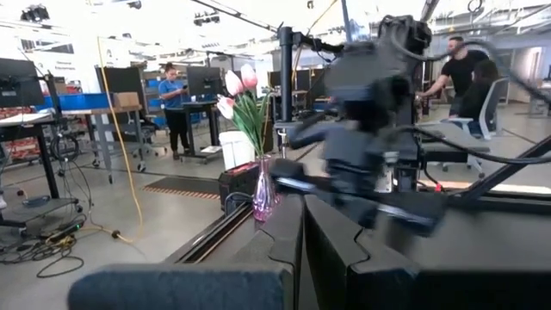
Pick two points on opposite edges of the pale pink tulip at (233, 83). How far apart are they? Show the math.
True size ≈ 5.3 cm
Edge pixels: (227, 71), (238, 93)
Apparent size = √((238 - 227)² + (93 - 71)²) = 25 px
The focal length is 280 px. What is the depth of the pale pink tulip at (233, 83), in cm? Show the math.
Depth = focal length · true size / apparent size = 280 · 5.3 / 25 = 59.4 cm
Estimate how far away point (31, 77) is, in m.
2.584
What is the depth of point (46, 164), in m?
2.834
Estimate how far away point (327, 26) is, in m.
4.765
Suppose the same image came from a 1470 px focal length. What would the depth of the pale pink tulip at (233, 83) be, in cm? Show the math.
Depth = focal length · true size / apparent size = 1470 · 5.3 / 25 = 311.6 cm
